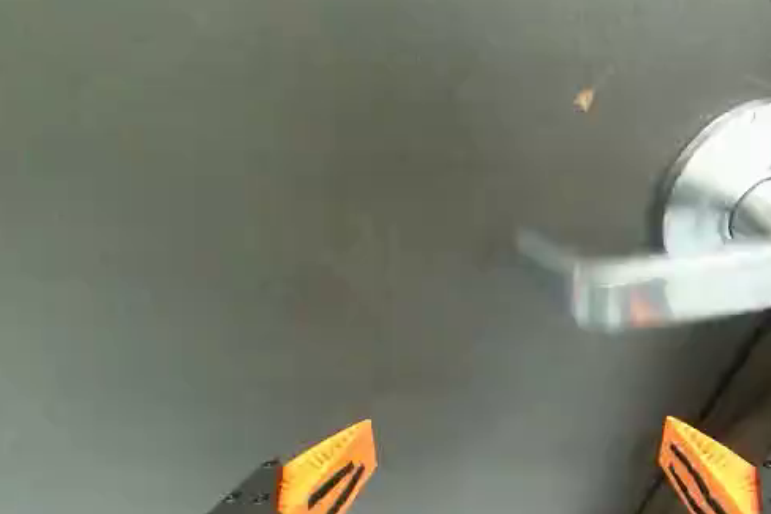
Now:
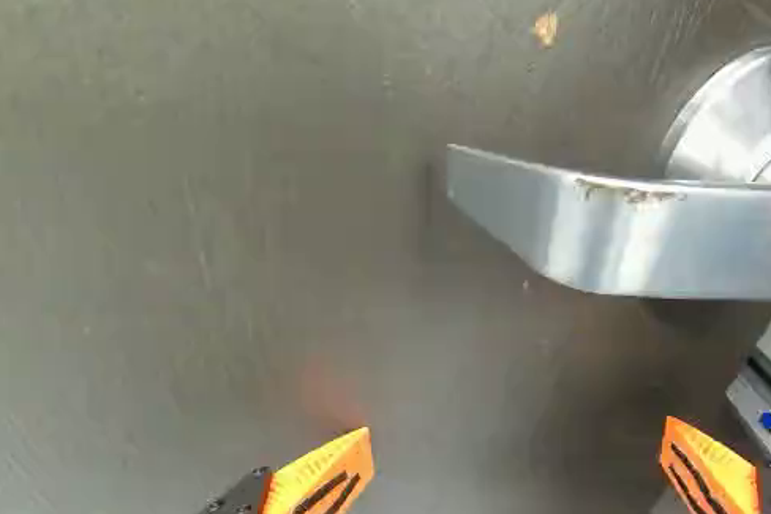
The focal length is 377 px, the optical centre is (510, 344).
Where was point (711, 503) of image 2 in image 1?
on the gripper
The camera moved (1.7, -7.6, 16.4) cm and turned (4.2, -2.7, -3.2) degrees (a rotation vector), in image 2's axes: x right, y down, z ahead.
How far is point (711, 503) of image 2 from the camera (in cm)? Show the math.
In image 1: it moves with the camera, so can't triangulate
Depth by eye ≈ 13.8 cm
